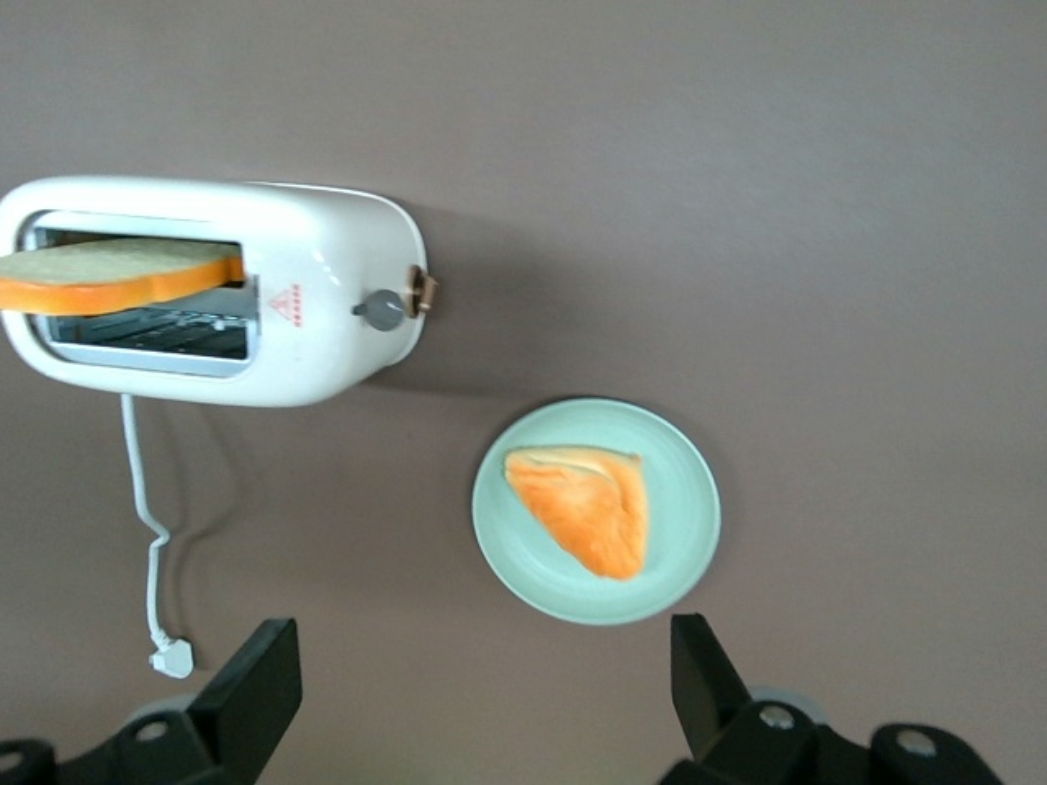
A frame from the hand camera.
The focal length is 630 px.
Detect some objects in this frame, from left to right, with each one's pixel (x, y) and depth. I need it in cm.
orange bread slice: [94, 277]; 30.5 cm
white toaster: [336, 290]; 35.0 cm
orange bread slice: [593, 501]; 48.1 cm
light green plate: [683, 489]; 50.8 cm

